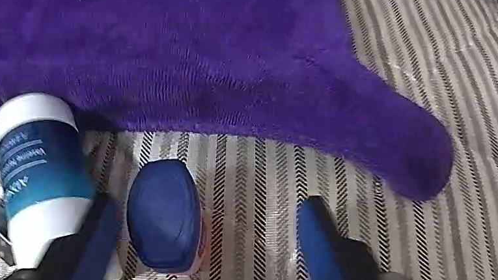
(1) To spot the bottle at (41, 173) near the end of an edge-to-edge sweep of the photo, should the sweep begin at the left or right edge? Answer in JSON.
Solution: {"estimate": "right"}
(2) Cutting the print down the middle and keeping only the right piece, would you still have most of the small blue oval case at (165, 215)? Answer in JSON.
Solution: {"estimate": "no"}
